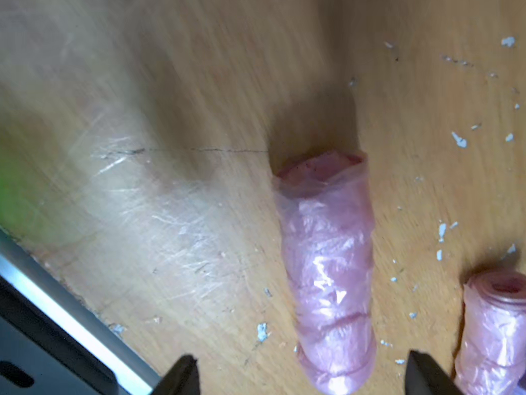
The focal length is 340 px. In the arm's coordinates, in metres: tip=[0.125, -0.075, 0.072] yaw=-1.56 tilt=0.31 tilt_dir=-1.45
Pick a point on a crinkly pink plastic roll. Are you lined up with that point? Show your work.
Crinkly pink plastic roll: pixel (327, 280)
Where the gripper would land: (252, 232)
Offset right in the picture ≈ 0.025 m
Offset up in the picture ≈ -0.007 m
Picture right, in the arm's axes = (cos(yaw), sin(yaw)) = (cos(-1.56), sin(-1.56)) = (0.011, -1.000)
Picture up, in the arm's axes = (-sin(yaw), cos(yaw)) = (1.000, 0.011)
Move = offset right × picture right + offset up × picture up = 0.025 × (0.011, -1.000) + (-0.007) × (1.000, 0.011) = (-0.007, -0.025) m
Target = tip + move = (0.125, -0.075) + (-0.007, -0.025) = (0.118, -0.100) m
Distance to move = √((-0.007)² + (-0.025)²) = 0.026 m
Lined up (within 0.02 m)? 0.026 ≥ 0.02, so no
